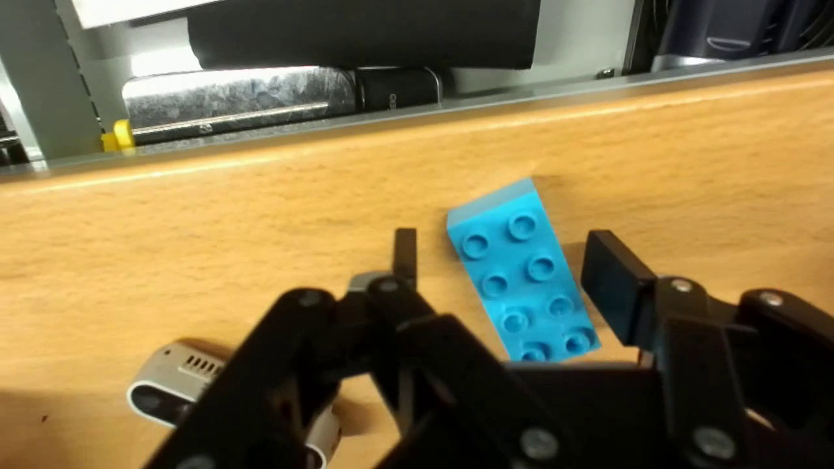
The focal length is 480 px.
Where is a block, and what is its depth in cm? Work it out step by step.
Position in the image: (502, 235)
Edges: (480, 297), (566, 261)
Size in the image = sqrt((566 - 480)^2 + (297 - 261)^2) = 93 px
Physical size ≈ 3.2 cm
Depth = focal length * physical size / size in the image = 480 * 3.2 / 93 = 16.5 cm
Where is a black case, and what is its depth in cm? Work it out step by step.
Position in the image: (250, 33)
Edges: (189, 34), (535, 34)
Size in the image = 535 - 189 = 346 px
Physical size ≈ 20.2 cm
Depth = focal length * physical size / size in the image = 480 * 20.2 / 346 = 28.0 cm
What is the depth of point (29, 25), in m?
0.288
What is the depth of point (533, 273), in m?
0.163
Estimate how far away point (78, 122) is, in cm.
31.1
